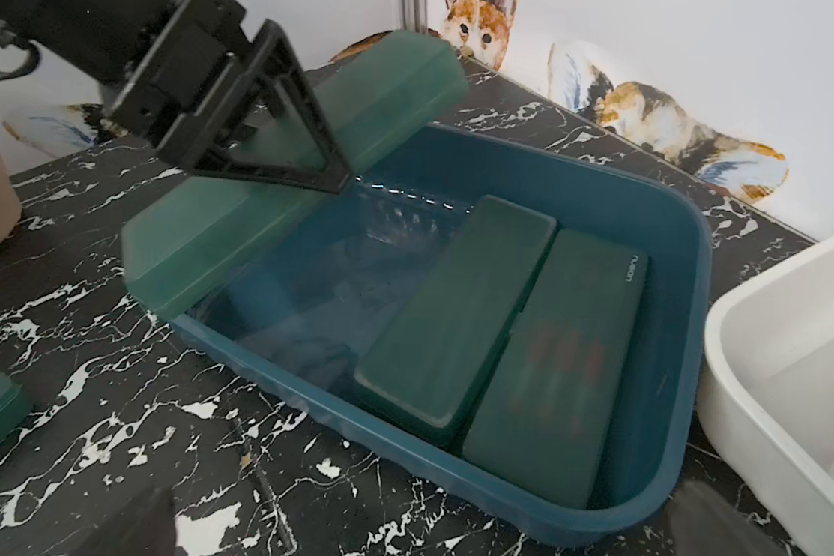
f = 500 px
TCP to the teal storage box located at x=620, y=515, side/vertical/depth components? Estimate: 8.0 centimeters right, 10.5 centimeters down and 7.3 centimeters forward.
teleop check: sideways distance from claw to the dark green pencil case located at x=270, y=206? Probably 7.4 centimeters left.
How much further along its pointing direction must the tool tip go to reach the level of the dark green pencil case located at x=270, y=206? About 15.2 centimeters along the axis.
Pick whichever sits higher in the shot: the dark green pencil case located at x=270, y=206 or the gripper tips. The dark green pencil case located at x=270, y=206 is higher in the shot.
